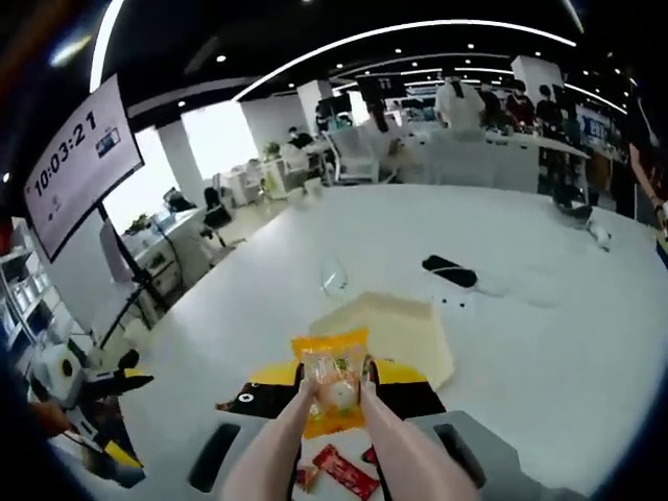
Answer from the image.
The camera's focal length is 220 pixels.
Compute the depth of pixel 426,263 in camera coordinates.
It's roughly 0.42 m from the lens.
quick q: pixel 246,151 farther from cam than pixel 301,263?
Yes
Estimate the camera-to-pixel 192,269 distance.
It's roughly 2.11 m from the lens.
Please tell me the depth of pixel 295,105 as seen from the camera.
Pixel 295,105 sits about 5.48 m away.
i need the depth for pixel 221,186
It's about 4.30 m away.
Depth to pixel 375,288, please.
About 0.42 m from the camera.
